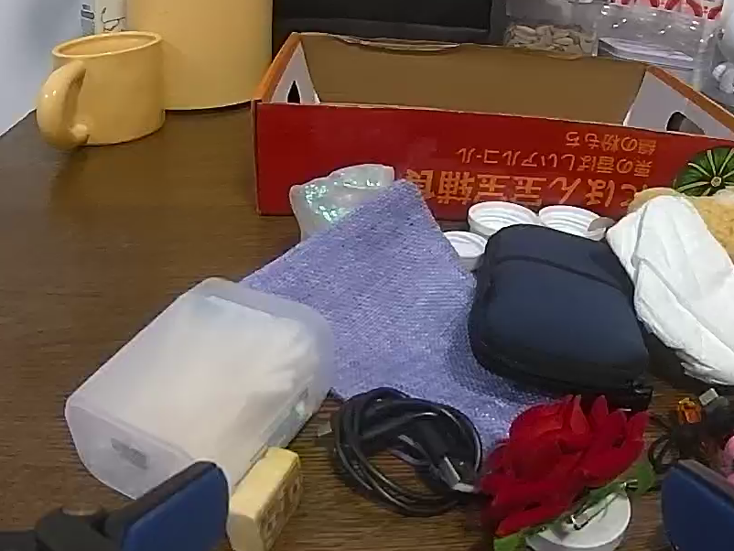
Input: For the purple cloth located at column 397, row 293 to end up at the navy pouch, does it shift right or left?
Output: right
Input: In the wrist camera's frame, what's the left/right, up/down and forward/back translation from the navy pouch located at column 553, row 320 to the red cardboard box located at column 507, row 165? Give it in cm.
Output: 0.6 centimetres to the left, 8.7 centimetres up, 13.4 centimetres forward
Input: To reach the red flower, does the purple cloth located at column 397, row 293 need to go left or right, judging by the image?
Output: right
